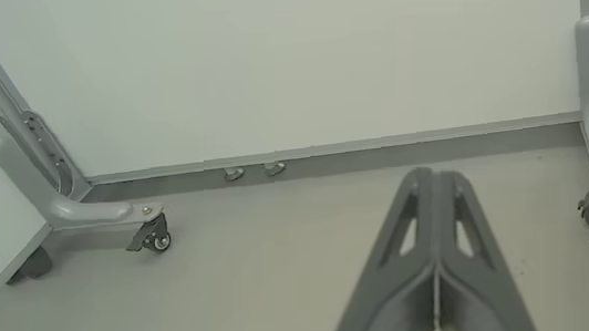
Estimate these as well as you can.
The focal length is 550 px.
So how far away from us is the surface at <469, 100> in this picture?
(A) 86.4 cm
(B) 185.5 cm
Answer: A
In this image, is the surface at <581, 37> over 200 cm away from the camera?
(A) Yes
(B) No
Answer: B
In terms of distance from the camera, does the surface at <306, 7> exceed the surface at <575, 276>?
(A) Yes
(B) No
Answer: A
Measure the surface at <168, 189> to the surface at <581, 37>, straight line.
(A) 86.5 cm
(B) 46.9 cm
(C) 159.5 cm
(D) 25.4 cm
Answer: A
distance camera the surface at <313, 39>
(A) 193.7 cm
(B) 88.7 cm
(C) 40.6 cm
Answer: B
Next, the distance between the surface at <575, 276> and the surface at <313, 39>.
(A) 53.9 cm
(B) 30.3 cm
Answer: A
